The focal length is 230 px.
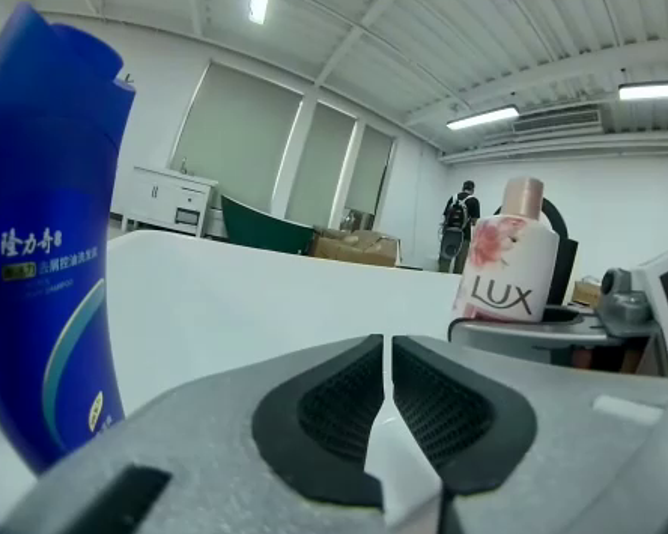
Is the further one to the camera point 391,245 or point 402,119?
point 402,119

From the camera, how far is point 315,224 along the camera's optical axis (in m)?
3.93

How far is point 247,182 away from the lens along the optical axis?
3.38 m

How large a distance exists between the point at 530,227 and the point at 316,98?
414.1 cm

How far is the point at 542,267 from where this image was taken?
0.12 m

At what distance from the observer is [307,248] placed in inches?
131.76

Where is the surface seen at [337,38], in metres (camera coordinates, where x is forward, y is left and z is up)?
(1.989, 0.120, 2.782)

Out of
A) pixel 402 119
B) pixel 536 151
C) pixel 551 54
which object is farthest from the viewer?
pixel 402 119

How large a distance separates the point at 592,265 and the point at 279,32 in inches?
208.63

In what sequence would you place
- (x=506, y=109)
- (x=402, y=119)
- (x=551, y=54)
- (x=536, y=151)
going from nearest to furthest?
(x=551, y=54), (x=506, y=109), (x=536, y=151), (x=402, y=119)

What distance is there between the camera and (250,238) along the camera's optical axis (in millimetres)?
2862

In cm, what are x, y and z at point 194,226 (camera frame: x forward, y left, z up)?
(277.6, 178.9, 45.6)

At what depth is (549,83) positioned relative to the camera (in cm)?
131.3

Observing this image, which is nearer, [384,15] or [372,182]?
[384,15]

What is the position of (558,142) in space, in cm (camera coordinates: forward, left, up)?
(185.8, -307.7, 166.2)

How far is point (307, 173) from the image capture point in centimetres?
361.0

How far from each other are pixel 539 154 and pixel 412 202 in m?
2.54

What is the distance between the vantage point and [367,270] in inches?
35.82

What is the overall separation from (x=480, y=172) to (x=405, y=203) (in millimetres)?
1652

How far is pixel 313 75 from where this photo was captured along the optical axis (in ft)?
9.11

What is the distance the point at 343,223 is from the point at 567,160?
155.07 inches

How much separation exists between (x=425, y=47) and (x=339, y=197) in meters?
2.65
